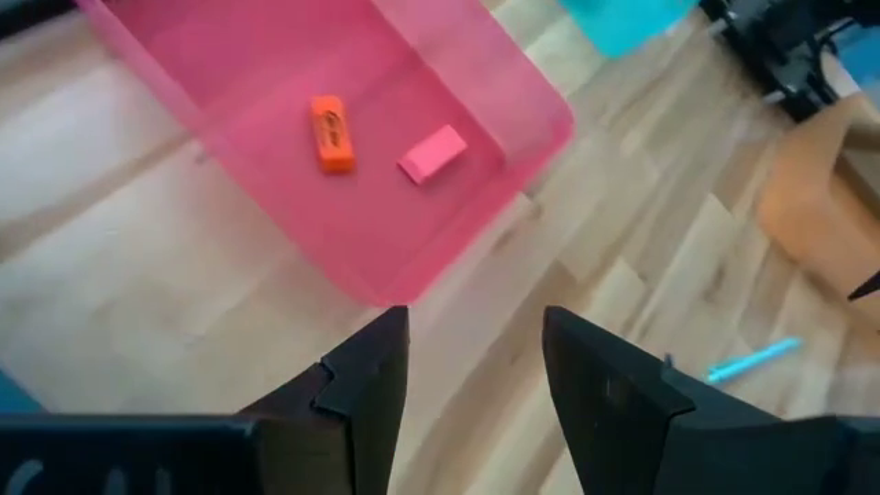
With respect to the gripper tips, the lateral displacement of the pink eraser near (432,154) is 19 mm to the left.
With respect to the gripper tips, the lateral displacement of the orange eraser near (327,134) is 86 mm to the left.
The gripper's remaining advance to be level with the orange eraser near (327,134) is 202 mm.
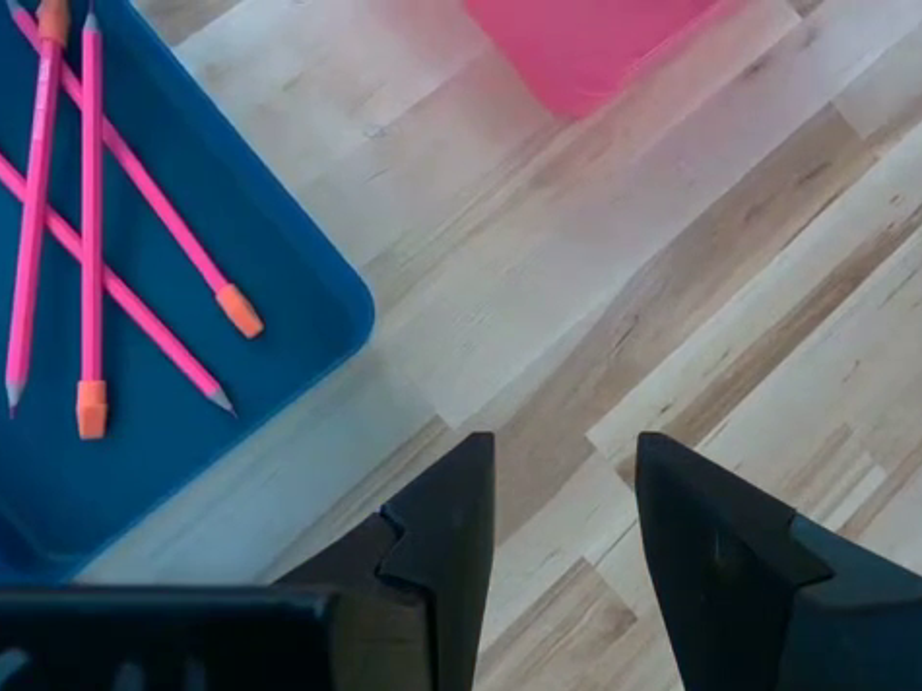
With respect to the gripper tips, the lateral displacement of the dark blue translucent bin near (10,437) is 230 mm to the left.
The gripper's remaining advance to be level with the dark blue translucent bin near (10,437) is 143 mm.
